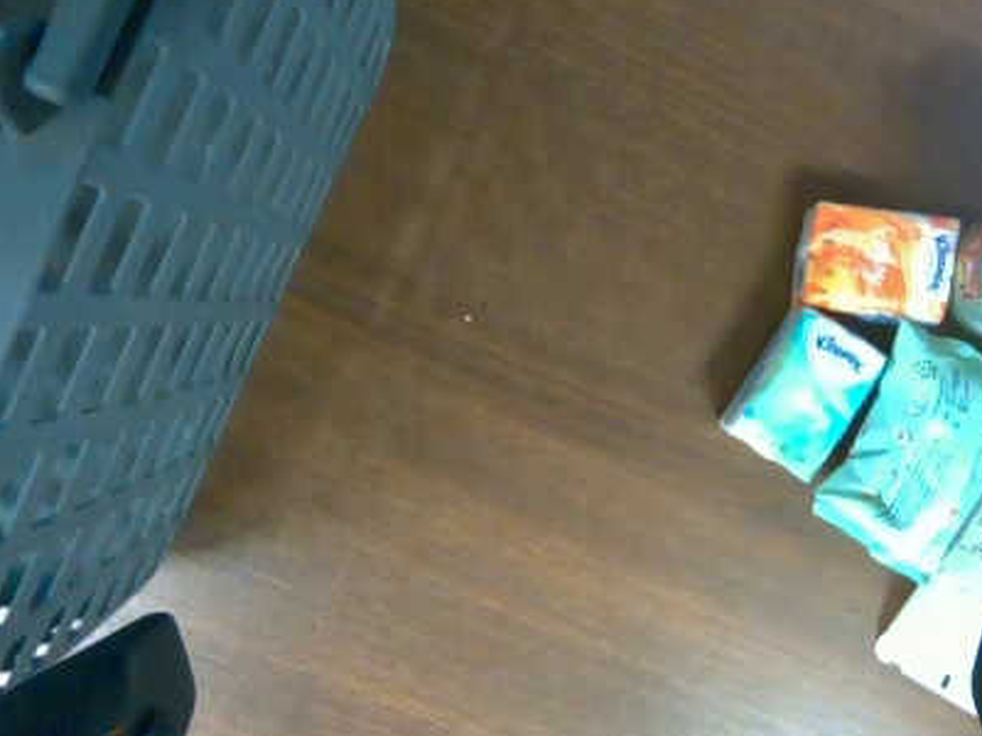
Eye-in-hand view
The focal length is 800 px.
How far does the arm still need to advance before the fingertips are even with the crinkled packet located at <899, 496>?
(a) 17 cm
(b) 25 cm
(c) 11 cm
Answer:
b
What distance is the grey basket located at <23, 464> from the robot's fingertips?
(a) 33 cm
(b) 56 cm
(c) 19 cm
(d) 11 cm
Answer:
c
